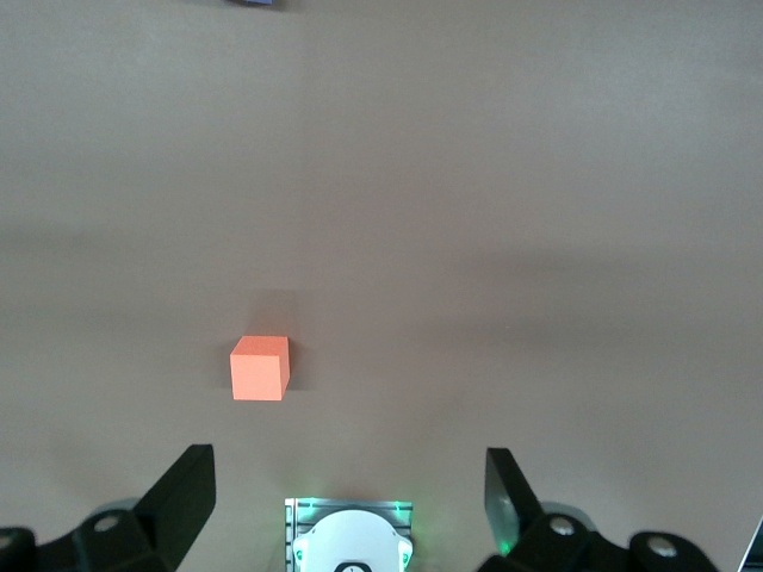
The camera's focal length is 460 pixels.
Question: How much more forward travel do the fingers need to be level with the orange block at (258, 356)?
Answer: ~15.5 inches

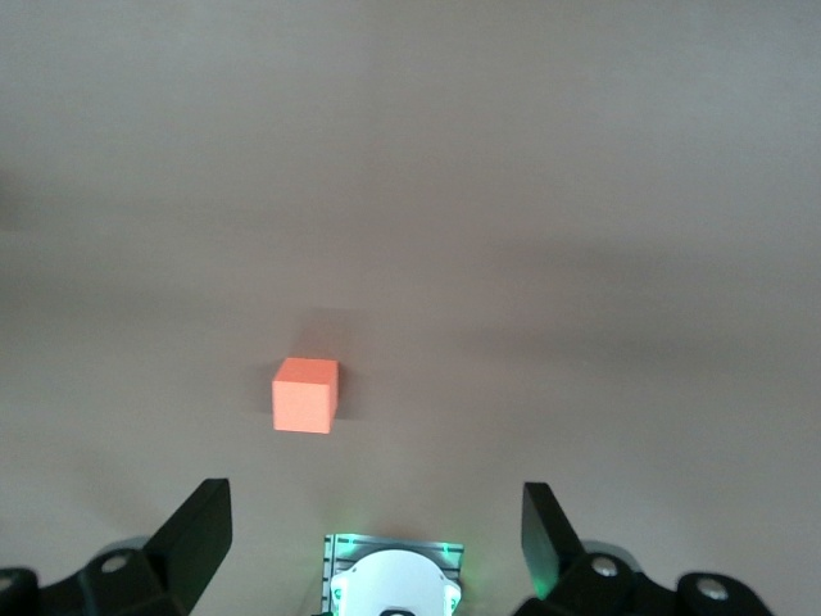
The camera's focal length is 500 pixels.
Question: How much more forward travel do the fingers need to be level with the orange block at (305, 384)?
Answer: ~14.5 inches

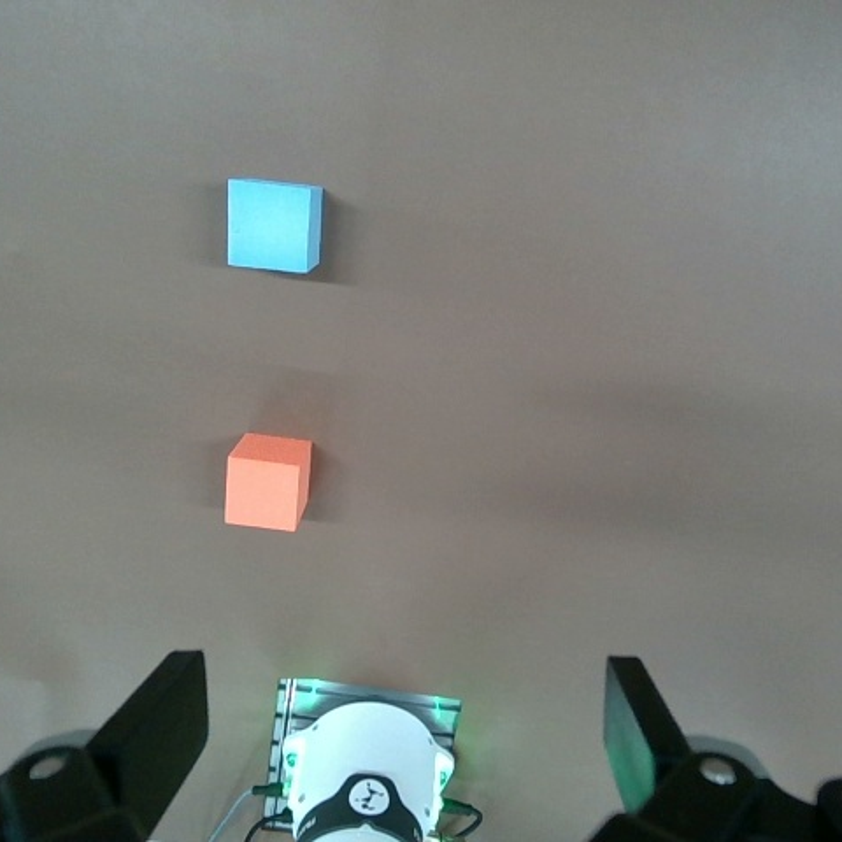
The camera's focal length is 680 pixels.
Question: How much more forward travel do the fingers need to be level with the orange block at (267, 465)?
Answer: ~15.9 inches

